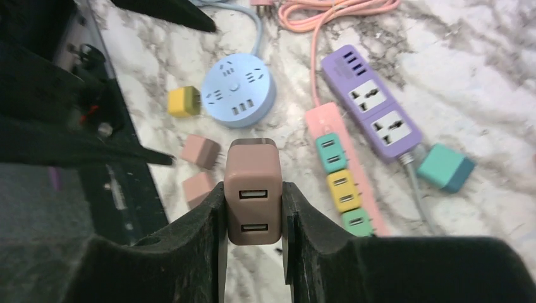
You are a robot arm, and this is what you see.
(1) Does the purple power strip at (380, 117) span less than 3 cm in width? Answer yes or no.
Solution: No.
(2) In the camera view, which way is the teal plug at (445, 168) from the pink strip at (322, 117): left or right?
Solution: right
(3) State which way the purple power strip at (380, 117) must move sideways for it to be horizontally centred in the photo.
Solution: left
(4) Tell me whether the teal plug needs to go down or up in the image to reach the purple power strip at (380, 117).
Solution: up
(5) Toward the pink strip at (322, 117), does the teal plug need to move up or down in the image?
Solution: up
